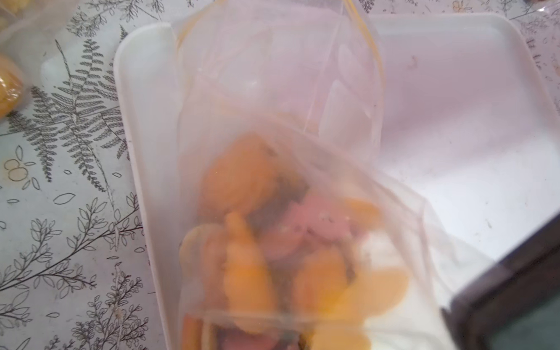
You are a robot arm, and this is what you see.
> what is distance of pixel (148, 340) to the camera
I'd say 6.2 in.
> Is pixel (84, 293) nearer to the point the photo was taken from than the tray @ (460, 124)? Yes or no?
yes
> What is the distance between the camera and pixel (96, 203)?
Estimated at 7.0 in.
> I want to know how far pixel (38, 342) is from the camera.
About 6.0 in from the camera.
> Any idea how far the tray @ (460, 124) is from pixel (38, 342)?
They're about 12.9 in apart.
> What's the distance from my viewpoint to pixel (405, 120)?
Approximately 9.2 in.
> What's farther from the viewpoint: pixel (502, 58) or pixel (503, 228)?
Pixel (502, 58) is further away.
